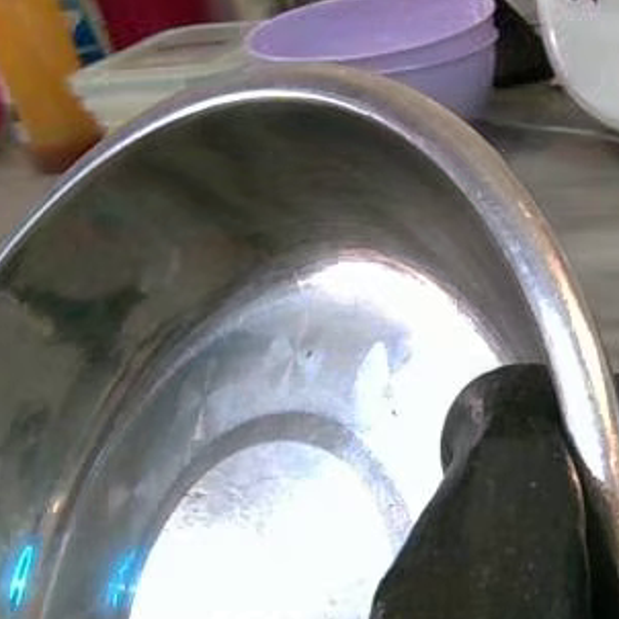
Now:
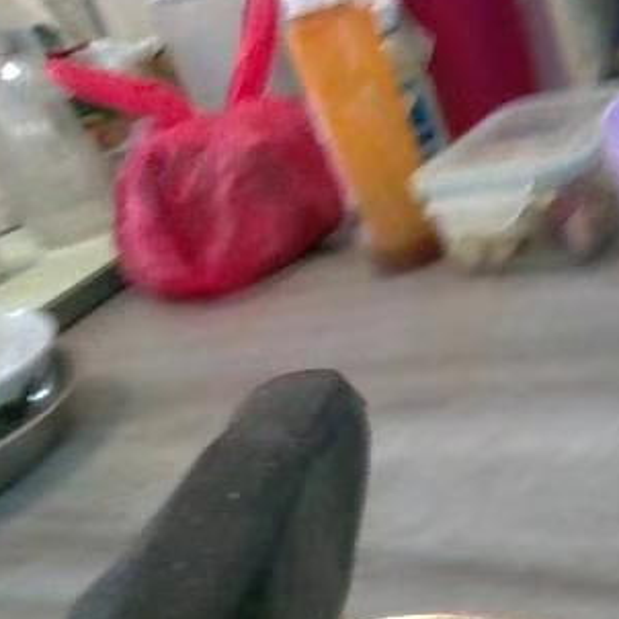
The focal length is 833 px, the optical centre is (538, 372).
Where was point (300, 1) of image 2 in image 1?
out of view
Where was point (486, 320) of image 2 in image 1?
hidden
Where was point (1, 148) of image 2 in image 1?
out of view
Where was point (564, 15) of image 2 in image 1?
out of view
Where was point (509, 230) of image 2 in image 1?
hidden
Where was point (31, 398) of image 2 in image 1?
out of view
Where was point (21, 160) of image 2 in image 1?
out of view
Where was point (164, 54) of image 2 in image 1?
out of view
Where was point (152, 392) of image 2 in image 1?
out of view
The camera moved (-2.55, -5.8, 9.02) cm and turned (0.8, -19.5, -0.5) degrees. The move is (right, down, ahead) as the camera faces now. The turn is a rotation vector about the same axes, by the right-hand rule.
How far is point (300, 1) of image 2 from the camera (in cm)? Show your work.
Same point in image 1: out of view, so can't triangulate
Depth ≈ 43.9 cm
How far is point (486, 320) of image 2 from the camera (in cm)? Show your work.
Same point in image 1: hidden, so can't triangulate
Depth ≈ 39.6 cm
